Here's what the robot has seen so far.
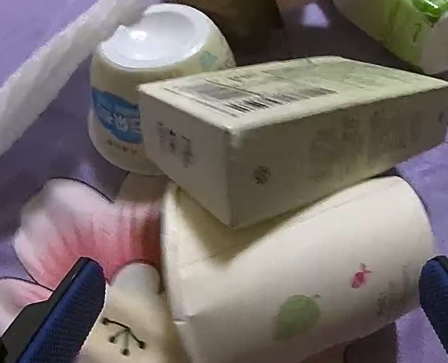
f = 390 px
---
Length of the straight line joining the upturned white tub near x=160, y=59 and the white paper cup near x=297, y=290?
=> 11.4 cm.
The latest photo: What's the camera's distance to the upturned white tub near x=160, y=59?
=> 16.3 cm.
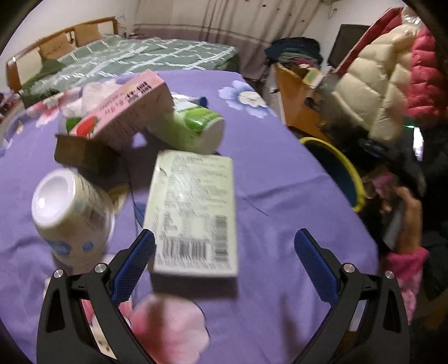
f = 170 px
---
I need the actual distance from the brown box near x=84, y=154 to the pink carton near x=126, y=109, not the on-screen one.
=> 5.9 cm.
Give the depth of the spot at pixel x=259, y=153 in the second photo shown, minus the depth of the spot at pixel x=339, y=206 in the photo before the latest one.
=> 12.7 cm.
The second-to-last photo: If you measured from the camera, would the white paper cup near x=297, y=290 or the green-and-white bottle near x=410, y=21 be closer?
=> The white paper cup.
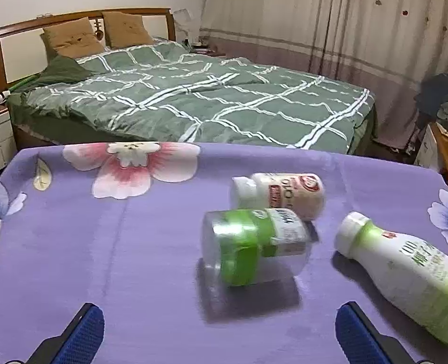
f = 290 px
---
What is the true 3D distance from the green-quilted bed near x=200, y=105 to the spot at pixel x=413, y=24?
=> 250.3 cm.
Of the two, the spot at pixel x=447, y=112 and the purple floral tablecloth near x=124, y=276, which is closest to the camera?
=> The purple floral tablecloth near x=124, y=276.
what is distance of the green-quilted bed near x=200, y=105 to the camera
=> 109.3 cm.
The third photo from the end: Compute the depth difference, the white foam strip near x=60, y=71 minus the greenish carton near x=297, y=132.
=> 6.2 cm.
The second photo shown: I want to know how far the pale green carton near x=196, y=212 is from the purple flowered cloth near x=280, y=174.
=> 14.4 cm.
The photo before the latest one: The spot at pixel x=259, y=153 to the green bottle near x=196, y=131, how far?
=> 11.2 cm.
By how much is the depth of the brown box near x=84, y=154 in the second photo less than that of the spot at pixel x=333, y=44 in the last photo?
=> 250.0 cm.
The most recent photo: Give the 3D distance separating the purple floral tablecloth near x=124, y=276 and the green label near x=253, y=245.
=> 10.3 cm.
